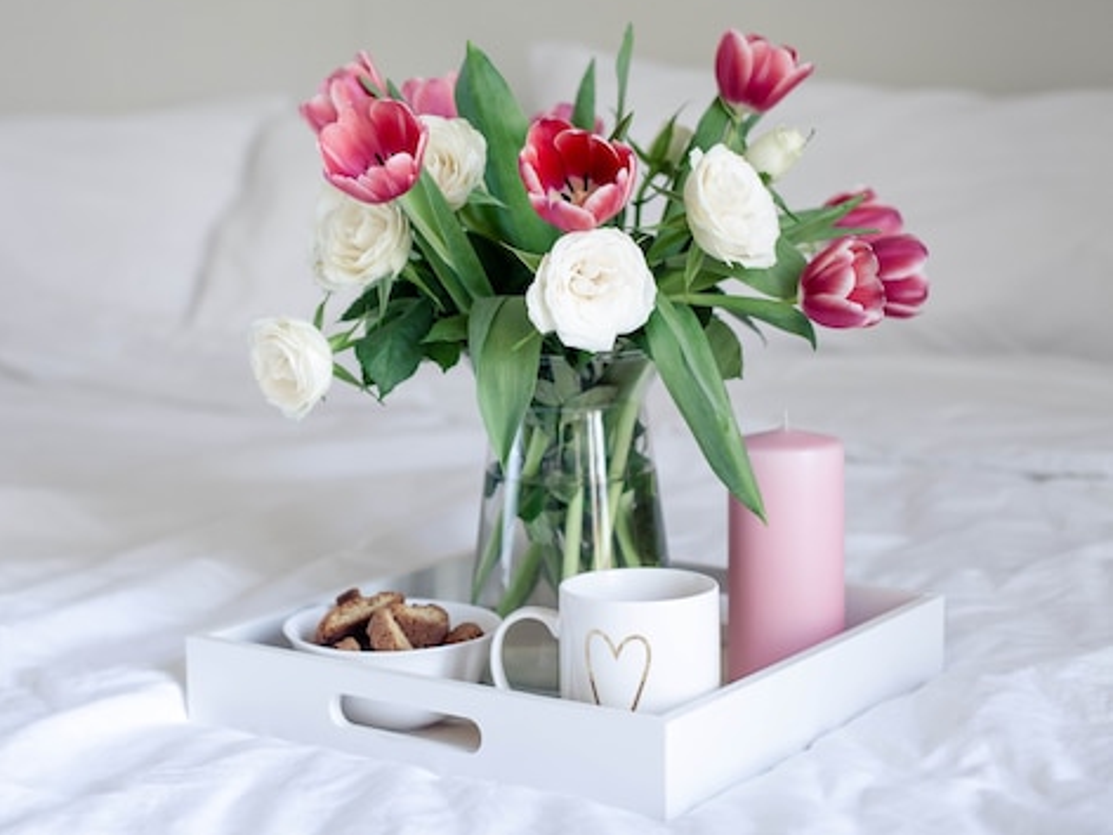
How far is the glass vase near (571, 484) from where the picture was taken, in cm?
I'd say 174.2 centimeters.

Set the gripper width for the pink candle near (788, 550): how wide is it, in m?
Approximately 0.068 meters.

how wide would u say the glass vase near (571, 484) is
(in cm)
Just about 10.9 centimeters.

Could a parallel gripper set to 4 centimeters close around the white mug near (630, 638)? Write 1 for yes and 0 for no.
0

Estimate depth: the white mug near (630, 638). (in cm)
Close to 159.9 centimeters.

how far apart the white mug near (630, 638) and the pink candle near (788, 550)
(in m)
Straight line: 0.175 meters.

